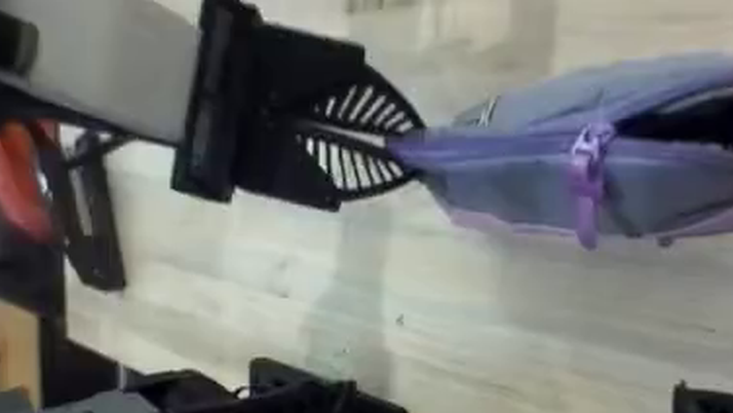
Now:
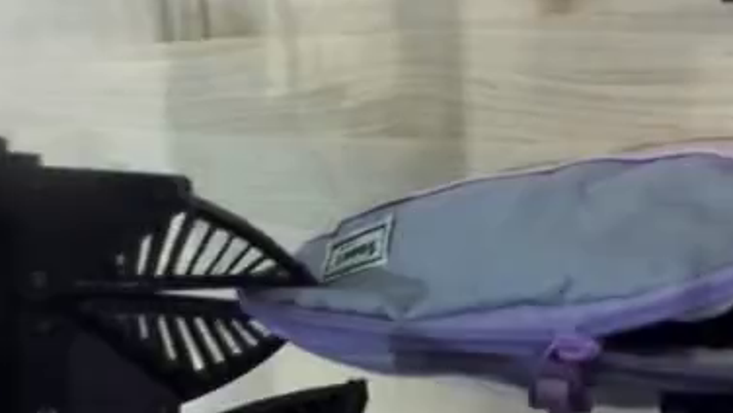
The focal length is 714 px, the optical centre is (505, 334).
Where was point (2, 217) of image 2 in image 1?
[257, 56]
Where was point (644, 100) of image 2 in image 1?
[672, 33]
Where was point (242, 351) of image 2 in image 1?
[381, 182]
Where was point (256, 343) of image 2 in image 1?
[391, 179]
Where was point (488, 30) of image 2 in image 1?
out of view
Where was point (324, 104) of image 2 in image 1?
[455, 50]
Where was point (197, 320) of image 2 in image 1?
[357, 153]
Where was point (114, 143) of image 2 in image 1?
hidden
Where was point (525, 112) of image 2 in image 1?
[592, 46]
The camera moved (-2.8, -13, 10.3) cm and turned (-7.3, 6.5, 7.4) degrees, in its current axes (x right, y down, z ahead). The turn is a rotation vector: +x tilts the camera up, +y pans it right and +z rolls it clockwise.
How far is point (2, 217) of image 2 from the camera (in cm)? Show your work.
In image 1: (257, 56)
Lens distortion: small
Corrected for the turn = (257, 56) rotated by (7.3, -6.5, -7.4) degrees = (99, -28)
Disparity in y = -28 − 217 = -245 px
Pixels from centre = -28 − 334 = -362 px
Depth = (focal length × move down − pixels from centre × move ahead) ÷ disparity = (714 × (-13) − (-362) × 10.3) ÷ (-245) = (-9282 − (-3728.6)) ÷ (-245) = -5553.4 ÷ (-245) = 22.7 cm
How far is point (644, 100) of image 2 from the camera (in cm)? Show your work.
In image 1: (672, 33)
Lens distortion: small
Corrected for the turn = (672, 33) rotated by (7.3, -6.5, -7.4) degrees = (549, -89)
Disparity in y = -89 − 100 = -189 px
Pixels from centre = -89 − 334 = -423 px
Depth = (focal length × move down − pixels from centre × move ahead) ÷ disparity = (714 × (-13) − (-423) × 10.3) ÷ (-189) = (-9282 − (-4356.9)) ÷ (-189) = -4925.1 ÷ (-189) = 26.1 cm
